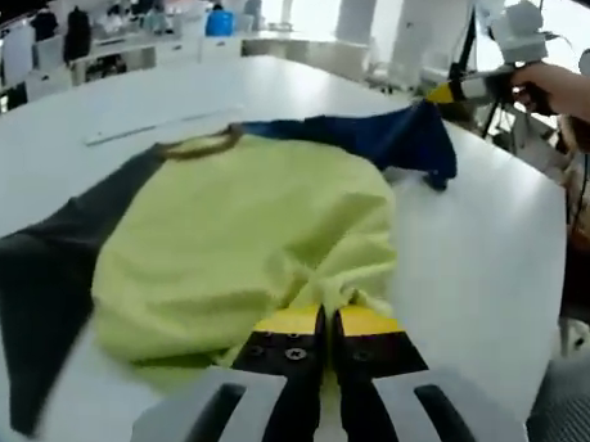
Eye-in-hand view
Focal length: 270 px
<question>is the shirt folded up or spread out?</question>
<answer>it's spread out with its sleeves out to the sides, though the lower part is bunched up.</answer>
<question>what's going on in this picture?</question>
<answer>a yellow-green top with one dark grey and one blue sleeve lies on a white table while two yellow-tipped grippers work at it, with a bright room behind.</answer>
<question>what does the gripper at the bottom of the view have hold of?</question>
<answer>it's pinching the lower part of the yellow-green fabric.</answer>
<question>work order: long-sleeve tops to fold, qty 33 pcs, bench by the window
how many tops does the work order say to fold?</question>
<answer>33 pcs</answer>
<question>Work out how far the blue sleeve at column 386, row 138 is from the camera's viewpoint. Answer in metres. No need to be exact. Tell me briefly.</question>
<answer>Approximately 0.32 meters.</answer>
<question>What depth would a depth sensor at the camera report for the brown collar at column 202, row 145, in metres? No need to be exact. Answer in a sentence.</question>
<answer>I'd estimate 0.34 meters.</answer>
